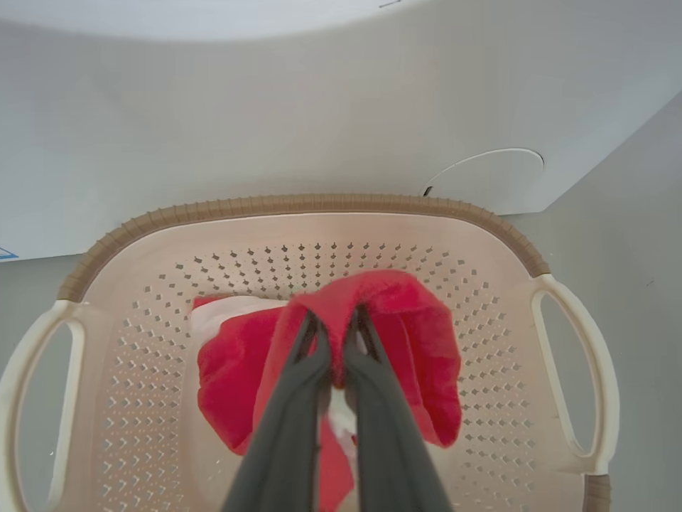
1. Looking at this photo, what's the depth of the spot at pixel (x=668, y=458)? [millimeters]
362 millimeters.
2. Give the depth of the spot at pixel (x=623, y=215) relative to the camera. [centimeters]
48.1 centimeters.
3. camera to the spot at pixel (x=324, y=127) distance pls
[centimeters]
28.5 centimeters.
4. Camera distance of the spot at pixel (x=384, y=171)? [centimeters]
35.0 centimeters.
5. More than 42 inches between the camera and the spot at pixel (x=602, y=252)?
No.
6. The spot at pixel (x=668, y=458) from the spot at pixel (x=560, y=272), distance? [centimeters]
24.3 centimeters.
